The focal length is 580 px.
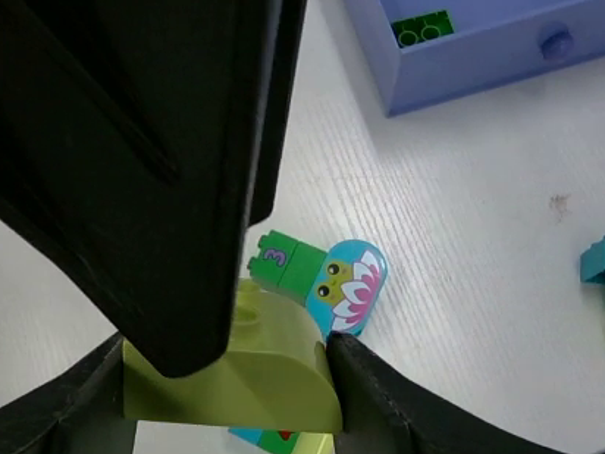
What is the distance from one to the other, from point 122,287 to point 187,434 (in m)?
0.29

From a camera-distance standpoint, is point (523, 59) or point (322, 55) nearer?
point (523, 59)

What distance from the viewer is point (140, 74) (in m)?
0.07

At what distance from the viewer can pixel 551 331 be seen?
37.3 cm

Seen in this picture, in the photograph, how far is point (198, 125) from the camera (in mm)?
77

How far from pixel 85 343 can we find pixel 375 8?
0.29m

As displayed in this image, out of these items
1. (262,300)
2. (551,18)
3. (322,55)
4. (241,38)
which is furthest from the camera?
(322,55)

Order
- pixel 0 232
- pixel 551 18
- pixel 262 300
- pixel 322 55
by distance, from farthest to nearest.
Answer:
pixel 322 55
pixel 0 232
pixel 551 18
pixel 262 300

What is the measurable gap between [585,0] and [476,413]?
25.2cm

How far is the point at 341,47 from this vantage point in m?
0.45

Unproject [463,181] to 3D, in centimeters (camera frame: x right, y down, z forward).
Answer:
(10.8, -3.0, 40.9)

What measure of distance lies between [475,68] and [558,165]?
0.09m

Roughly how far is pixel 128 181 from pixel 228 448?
0.998 feet

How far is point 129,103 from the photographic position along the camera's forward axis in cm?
7.6

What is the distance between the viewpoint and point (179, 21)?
0.234 ft

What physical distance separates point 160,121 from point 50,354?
343 millimetres

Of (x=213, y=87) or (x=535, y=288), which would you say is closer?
(x=213, y=87)

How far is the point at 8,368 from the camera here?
36.6 cm

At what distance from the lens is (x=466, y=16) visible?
45.1cm

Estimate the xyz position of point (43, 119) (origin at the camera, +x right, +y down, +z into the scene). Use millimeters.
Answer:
(-35, -15, 76)

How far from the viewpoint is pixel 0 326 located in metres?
0.38

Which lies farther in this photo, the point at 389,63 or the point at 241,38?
the point at 389,63

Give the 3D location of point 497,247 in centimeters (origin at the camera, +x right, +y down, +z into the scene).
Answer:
(12.5, 1.4, 39.2)
